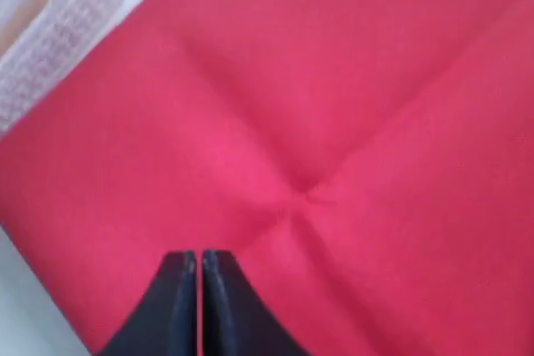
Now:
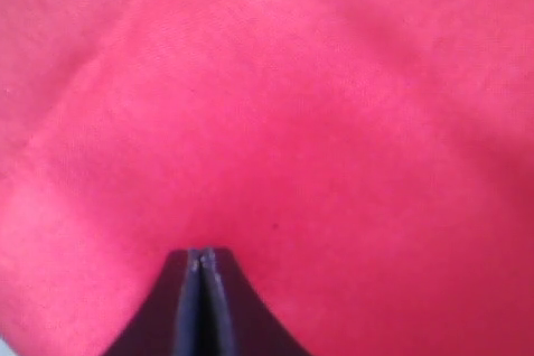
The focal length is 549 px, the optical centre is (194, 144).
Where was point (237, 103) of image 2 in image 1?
hidden
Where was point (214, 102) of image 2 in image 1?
hidden
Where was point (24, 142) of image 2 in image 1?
hidden
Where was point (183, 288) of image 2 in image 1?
on the gripper
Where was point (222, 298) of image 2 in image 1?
on the gripper
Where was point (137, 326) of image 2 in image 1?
on the gripper
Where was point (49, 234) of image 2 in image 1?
out of view
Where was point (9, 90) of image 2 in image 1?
hidden
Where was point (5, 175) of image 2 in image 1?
hidden
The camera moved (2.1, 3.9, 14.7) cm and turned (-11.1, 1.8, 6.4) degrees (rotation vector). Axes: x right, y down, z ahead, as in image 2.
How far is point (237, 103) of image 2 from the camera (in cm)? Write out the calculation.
Same point in image 1: hidden, so can't triangulate
Estimated depth: about 13.5 cm
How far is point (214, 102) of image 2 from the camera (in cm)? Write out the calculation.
Same point in image 1: hidden, so can't triangulate
Estimated depth: about 13.5 cm
